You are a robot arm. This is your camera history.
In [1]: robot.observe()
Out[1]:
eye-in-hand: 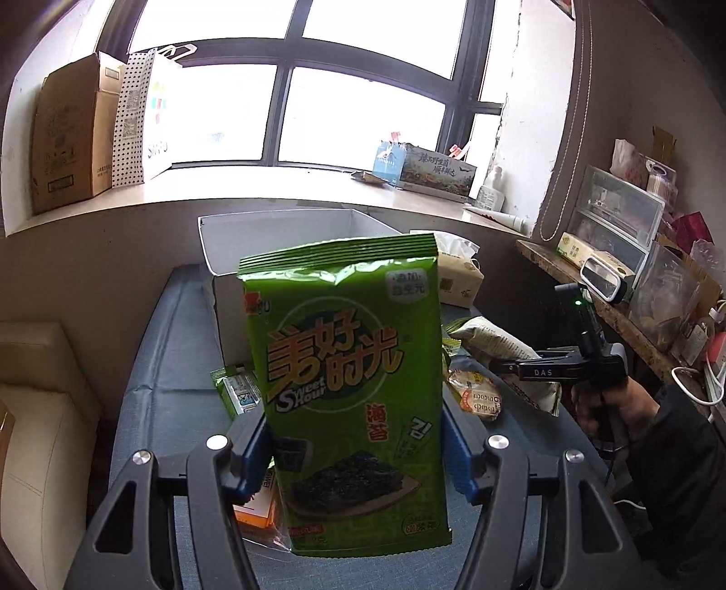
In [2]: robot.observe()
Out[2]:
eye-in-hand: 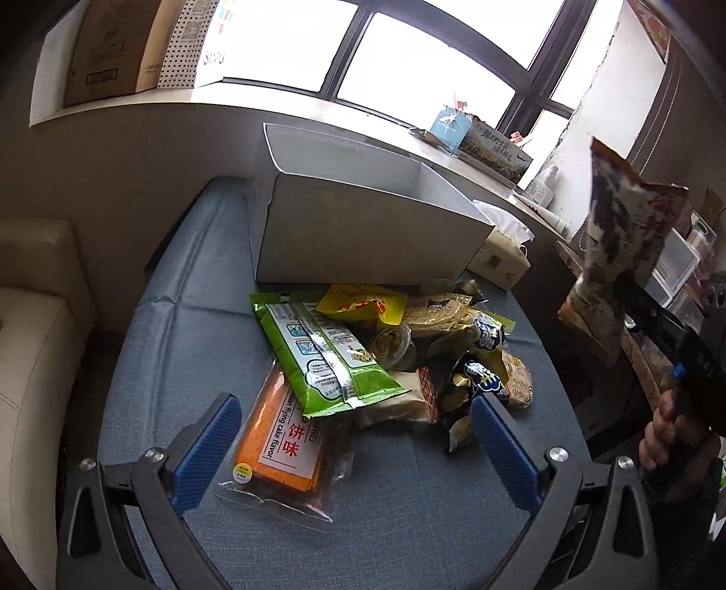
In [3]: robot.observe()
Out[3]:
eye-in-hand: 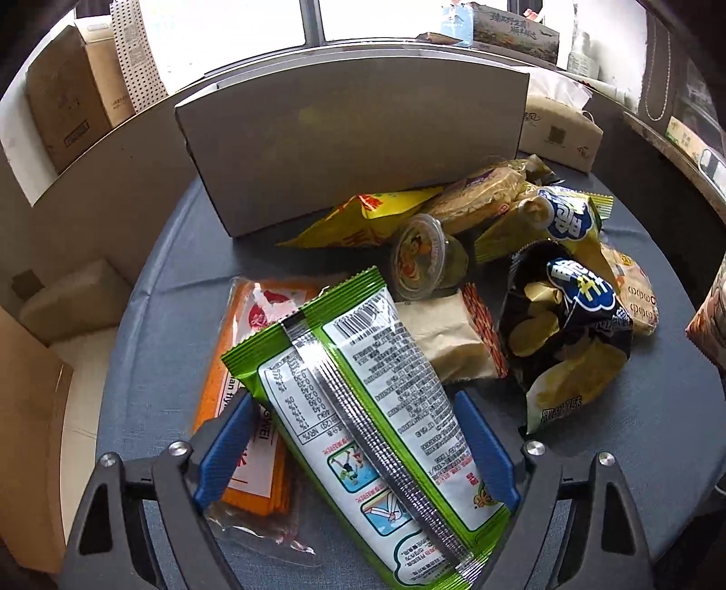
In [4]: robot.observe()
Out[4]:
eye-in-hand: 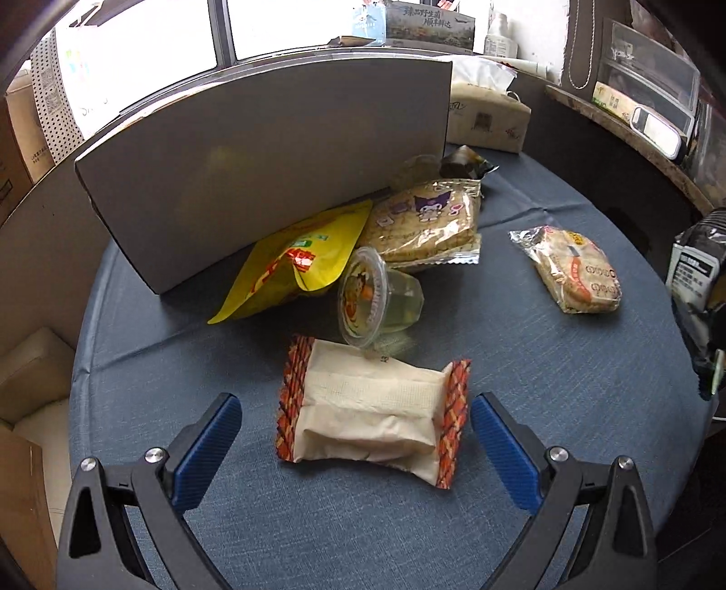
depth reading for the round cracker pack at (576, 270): 15cm.
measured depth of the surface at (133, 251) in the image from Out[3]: 48cm.
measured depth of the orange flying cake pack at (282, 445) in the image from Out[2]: 17cm.
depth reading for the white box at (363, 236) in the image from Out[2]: 27cm.
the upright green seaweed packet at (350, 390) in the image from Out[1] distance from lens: 9cm.
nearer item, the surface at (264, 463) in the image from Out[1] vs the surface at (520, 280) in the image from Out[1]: The surface at (264, 463) in the image from Out[1].
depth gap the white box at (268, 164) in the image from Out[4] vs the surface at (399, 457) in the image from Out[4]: 5cm.
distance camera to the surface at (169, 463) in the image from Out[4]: 6cm.
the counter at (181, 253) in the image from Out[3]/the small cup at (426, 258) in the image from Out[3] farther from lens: The counter.
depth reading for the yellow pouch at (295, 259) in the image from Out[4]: 13cm.
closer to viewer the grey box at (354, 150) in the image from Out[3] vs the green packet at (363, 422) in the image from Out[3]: The green packet.
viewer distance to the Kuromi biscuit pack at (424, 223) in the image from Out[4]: 15cm.
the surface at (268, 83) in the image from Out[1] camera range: 71cm.
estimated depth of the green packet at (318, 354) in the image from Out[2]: 20cm.
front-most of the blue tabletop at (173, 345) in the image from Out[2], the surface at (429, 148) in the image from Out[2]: The blue tabletop at (173, 345) in the image from Out[2].
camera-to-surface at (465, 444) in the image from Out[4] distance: 11cm.
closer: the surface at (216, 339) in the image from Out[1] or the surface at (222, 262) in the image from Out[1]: The surface at (216, 339) in the image from Out[1].
